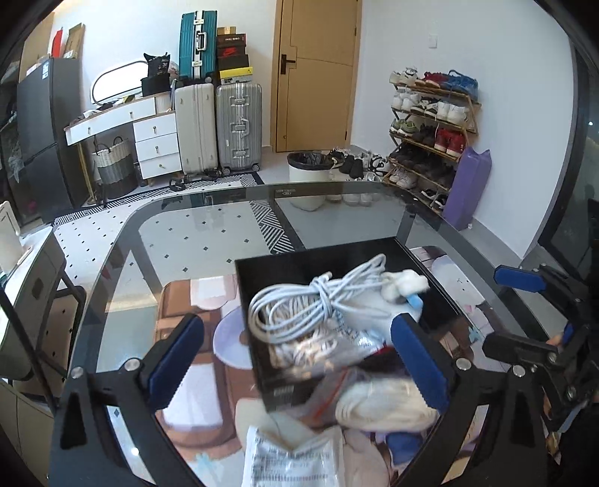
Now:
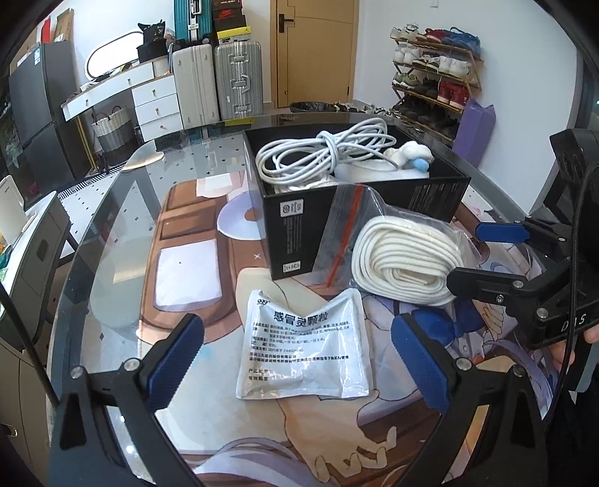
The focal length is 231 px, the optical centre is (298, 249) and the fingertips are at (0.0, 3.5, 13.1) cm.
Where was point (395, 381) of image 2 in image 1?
out of view
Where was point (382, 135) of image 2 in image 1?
[378, 269]
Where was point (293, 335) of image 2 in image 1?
[284, 462]
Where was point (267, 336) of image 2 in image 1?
[263, 464]
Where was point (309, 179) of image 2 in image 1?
[302, 336]
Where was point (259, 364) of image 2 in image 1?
[258, 481]
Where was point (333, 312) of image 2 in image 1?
[317, 448]
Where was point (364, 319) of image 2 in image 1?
[342, 446]
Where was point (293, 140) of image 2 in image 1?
[286, 286]
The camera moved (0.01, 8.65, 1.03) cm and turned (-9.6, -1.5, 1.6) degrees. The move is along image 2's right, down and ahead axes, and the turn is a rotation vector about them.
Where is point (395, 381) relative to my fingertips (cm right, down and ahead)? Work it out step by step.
In image 1: out of view, so can't triangulate
Depth by eye ~ 11.7 cm
Right of the camera ~ 6.0 cm
Down from the camera ~ 8.2 cm
Offset = (right, down, depth) - fingertips = (6.0, 8.2, 11.7) - (0.0, 3.5, 13.1) = (6.0, 4.7, -1.4) cm
Would closing now pinch that exact spot? no
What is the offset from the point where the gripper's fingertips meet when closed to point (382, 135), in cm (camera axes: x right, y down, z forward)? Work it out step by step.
In image 1: (378, 269)
Lens distortion: too large to triangulate
Depth by eye ~ 15.9 cm
Right of the camera ~ 6.7 cm
Down from the camera ~ -9.0 cm
Offset = (right, down, depth) - fingertips = (6.7, -9.0, 15.9) - (0.0, 3.5, 13.1) = (6.7, -12.5, 2.8) cm
Would closing now pinch that exact spot? no
